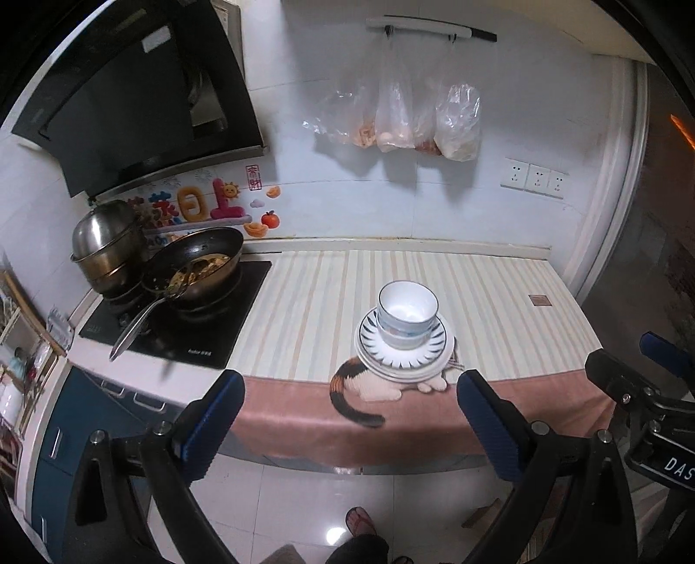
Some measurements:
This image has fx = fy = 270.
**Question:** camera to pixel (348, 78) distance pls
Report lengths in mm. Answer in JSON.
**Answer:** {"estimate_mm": 465}

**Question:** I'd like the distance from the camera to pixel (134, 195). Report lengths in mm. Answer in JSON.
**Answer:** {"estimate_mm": 738}

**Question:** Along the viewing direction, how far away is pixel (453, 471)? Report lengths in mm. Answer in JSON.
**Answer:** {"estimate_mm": 945}

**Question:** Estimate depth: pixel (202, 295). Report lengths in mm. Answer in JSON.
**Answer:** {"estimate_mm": 587}

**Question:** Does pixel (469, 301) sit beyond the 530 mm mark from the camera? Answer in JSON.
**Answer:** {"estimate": true}

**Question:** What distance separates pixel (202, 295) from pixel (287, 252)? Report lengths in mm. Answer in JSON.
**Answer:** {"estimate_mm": 354}

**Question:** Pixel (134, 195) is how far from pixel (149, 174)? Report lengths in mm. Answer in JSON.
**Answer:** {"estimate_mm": 246}

